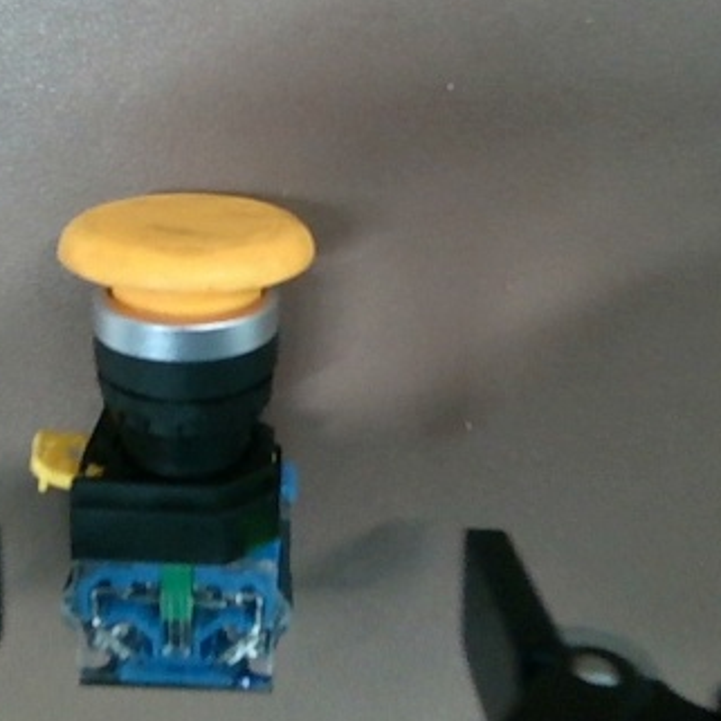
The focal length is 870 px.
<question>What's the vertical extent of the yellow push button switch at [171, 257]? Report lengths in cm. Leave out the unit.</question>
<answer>2.7</answer>
